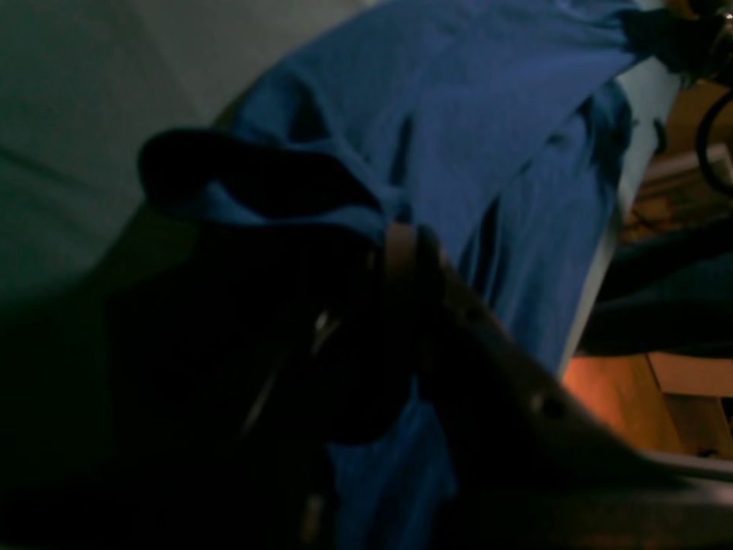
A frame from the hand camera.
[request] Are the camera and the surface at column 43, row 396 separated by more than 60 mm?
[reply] Yes
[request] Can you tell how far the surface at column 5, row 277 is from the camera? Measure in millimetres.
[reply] Approximately 130 mm
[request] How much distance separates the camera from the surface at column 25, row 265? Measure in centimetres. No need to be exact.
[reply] Approximately 13 cm
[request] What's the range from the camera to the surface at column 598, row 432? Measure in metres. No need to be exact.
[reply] Approximately 0.06 m
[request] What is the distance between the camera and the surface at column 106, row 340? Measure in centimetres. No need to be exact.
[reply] Approximately 14 cm
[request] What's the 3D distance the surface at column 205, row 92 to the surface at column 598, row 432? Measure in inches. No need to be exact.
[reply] Approximately 7 in
